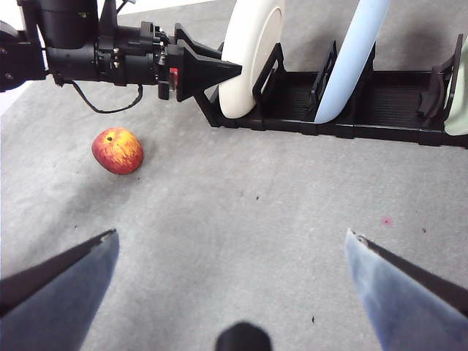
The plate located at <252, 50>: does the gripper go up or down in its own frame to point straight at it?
up

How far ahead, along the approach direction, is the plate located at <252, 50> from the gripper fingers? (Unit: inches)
12.1

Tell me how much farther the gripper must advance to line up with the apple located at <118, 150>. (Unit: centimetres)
37.2

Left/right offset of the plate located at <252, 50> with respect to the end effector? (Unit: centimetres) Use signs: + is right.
1.6

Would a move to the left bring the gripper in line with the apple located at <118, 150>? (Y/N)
Y

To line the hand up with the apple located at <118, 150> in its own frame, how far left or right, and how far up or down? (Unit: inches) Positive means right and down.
[-7.3, 3.0]

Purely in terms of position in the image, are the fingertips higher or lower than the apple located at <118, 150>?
lower

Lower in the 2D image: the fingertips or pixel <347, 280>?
pixel <347, 280>

